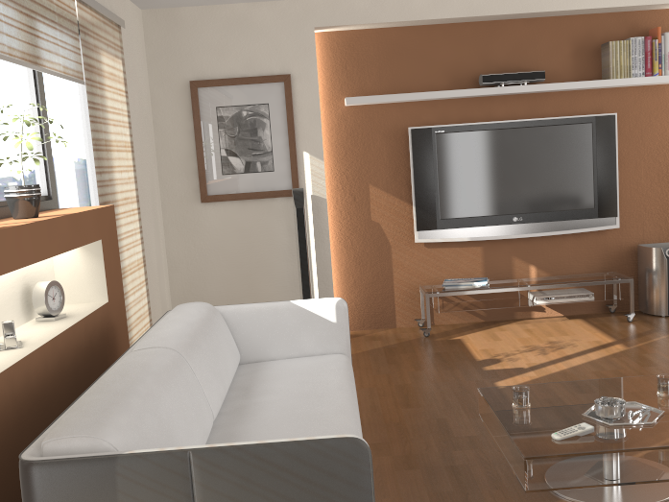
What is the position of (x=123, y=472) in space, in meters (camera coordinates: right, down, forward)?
(-0.54, 0.56, 2.15)

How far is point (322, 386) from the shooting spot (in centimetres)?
370

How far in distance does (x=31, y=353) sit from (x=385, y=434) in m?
1.79

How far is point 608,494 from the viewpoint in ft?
10.6

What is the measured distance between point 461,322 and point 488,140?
1.43 metres

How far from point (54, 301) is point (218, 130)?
2.71m

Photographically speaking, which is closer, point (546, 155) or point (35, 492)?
point (35, 492)

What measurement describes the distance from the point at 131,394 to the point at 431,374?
294 centimetres

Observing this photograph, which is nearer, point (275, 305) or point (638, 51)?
point (275, 305)

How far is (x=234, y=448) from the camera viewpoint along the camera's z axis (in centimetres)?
215

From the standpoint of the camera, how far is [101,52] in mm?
4887

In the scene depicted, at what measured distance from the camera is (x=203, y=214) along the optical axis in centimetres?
637

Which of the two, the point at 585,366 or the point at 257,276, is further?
the point at 257,276

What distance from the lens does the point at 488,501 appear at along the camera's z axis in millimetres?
3272

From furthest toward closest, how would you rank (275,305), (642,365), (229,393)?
(642,365), (275,305), (229,393)

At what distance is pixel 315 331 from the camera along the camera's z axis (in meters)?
4.32

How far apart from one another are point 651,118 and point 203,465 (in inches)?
215

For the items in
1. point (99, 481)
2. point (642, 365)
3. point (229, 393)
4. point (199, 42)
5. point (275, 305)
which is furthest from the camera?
point (199, 42)

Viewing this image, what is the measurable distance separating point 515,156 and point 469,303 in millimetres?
1177

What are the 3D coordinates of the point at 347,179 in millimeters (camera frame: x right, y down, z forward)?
(105, -547, 6606)

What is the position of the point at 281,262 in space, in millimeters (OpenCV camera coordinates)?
(-397, 88, 6417)

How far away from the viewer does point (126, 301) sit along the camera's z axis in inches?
196

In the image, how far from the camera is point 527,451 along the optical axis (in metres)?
2.95
